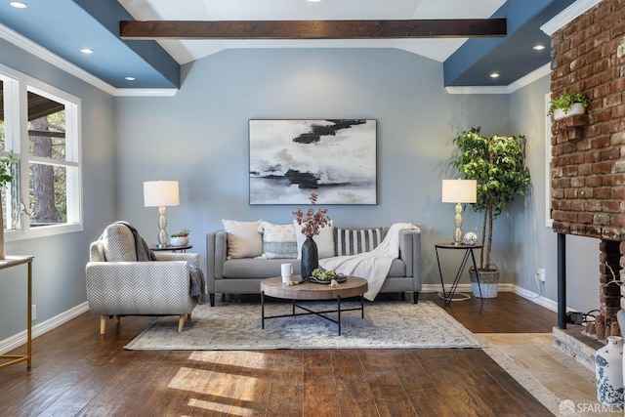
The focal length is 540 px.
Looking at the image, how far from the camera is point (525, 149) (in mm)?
6184

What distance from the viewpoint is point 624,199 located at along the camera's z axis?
3150 millimetres

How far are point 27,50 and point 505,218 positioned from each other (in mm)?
5395

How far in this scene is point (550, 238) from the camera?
18.2ft

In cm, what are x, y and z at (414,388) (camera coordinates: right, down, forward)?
(61, 108, 324)

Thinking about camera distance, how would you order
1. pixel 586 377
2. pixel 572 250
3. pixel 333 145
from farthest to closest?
1. pixel 333 145
2. pixel 572 250
3. pixel 586 377

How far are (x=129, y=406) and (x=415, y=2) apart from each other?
13.9 ft

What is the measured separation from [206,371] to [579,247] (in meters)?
3.46

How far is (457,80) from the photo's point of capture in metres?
6.28

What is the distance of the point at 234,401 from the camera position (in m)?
3.03

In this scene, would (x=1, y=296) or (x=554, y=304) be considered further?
(x=554, y=304)

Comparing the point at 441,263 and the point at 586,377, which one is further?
the point at 441,263

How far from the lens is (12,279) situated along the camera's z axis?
4254 millimetres

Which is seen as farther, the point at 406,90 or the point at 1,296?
the point at 406,90

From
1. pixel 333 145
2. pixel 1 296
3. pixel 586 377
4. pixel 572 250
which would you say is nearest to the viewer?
pixel 586 377

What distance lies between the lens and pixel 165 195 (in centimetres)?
588

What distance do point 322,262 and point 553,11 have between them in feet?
10.6

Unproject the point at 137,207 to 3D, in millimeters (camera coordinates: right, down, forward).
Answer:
(-2149, -12, 6602)

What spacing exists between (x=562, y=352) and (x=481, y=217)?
2.89 metres

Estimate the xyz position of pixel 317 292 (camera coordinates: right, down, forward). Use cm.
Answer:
(4, 67, 429)

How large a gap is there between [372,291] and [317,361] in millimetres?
1886

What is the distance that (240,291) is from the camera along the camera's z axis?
5668mm

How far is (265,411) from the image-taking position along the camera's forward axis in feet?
9.48
